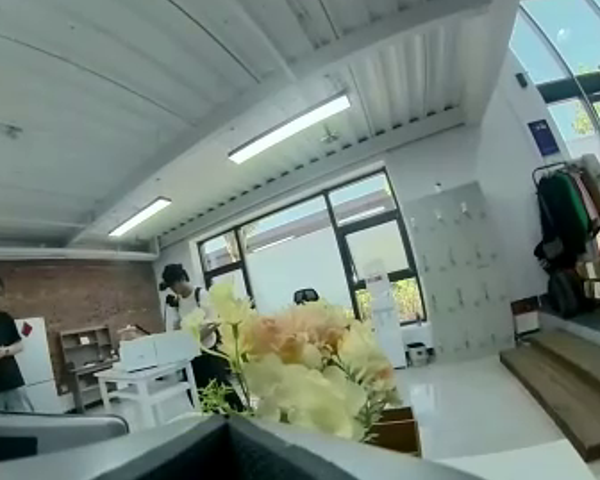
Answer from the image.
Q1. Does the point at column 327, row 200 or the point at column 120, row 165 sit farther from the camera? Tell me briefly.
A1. It would be the point at column 327, row 200.

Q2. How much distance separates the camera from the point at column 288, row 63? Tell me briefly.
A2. I'd estimate 2.1 m.

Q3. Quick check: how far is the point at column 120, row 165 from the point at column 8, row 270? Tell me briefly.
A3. The distance is about 2.4 m.

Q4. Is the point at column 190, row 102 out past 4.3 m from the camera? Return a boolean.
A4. false

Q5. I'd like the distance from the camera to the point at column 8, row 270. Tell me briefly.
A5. Maybe 2.3 m.

